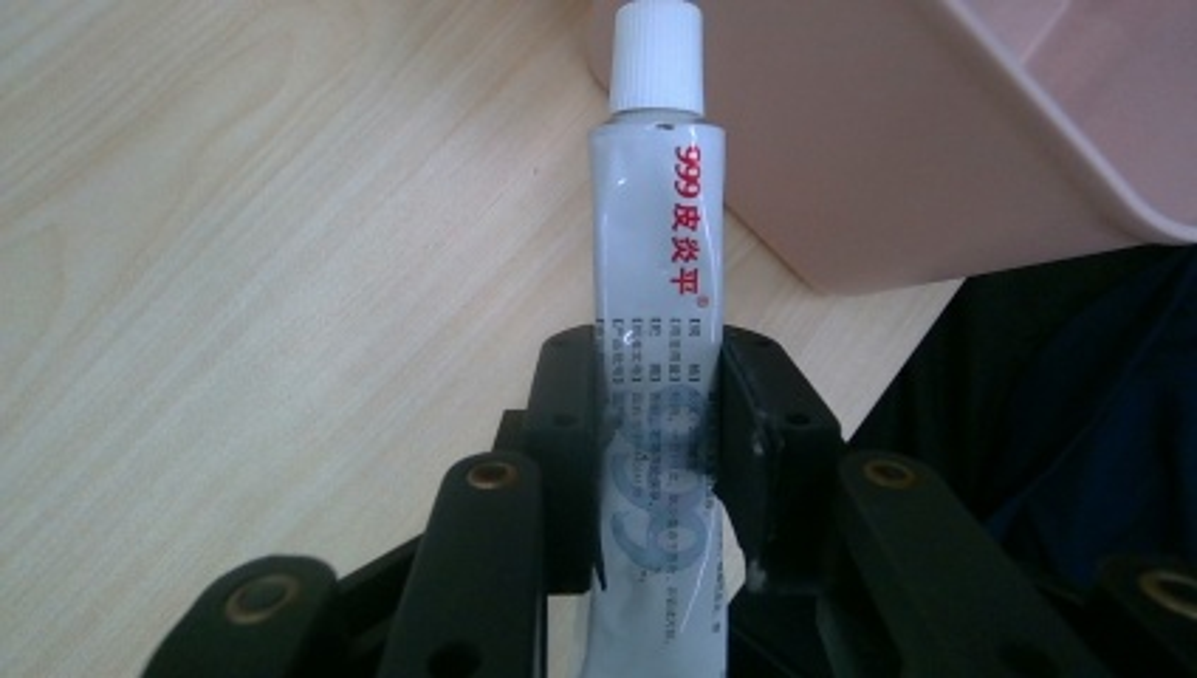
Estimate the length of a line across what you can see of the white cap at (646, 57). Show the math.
Real span: about 1.4 cm
Edges: (611, 57), (701, 57)
Apparent span = 701 - 611 = 90 px
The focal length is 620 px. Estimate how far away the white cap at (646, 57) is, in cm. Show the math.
Distance from the camera = focal length * real span / apparent span = 620 * 1.4 / 90 = 9.6 cm
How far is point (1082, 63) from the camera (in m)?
0.252
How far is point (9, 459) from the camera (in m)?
0.182
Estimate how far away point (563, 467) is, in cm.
7.7
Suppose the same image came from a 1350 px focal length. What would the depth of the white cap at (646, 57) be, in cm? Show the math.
Distance from the camera = focal length * real span / apparent span = 1350 * 1.4 / 90 = 21.0 cm
